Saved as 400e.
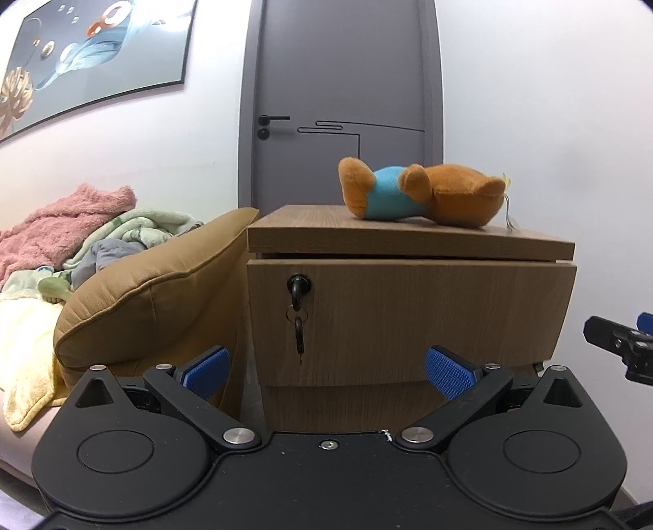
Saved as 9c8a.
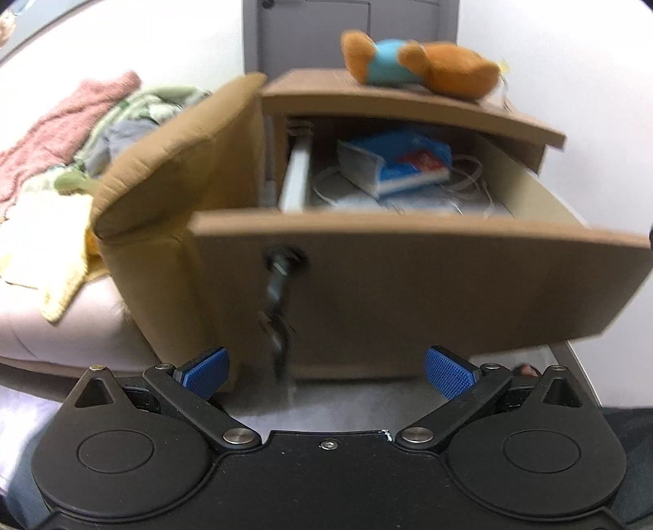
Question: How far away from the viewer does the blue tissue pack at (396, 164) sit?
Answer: 367 mm.

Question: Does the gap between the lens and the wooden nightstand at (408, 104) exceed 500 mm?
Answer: No.

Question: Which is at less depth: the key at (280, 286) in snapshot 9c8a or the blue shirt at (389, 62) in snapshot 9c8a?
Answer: The key.

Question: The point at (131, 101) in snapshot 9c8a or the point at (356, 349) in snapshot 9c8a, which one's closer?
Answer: The point at (356, 349) in snapshot 9c8a.

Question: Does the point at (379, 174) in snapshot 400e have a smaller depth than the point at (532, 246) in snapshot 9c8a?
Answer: No.

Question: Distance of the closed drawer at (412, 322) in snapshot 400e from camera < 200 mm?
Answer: No.

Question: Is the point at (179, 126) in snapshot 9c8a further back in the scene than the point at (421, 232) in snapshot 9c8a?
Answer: Yes.

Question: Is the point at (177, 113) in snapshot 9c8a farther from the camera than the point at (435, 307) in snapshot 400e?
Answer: Yes.

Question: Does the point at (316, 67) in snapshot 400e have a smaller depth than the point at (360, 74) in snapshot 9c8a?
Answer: No.

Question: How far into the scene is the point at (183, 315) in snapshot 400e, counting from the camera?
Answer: 239 mm.

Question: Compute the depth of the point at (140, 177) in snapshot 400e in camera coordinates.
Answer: 1119 mm.

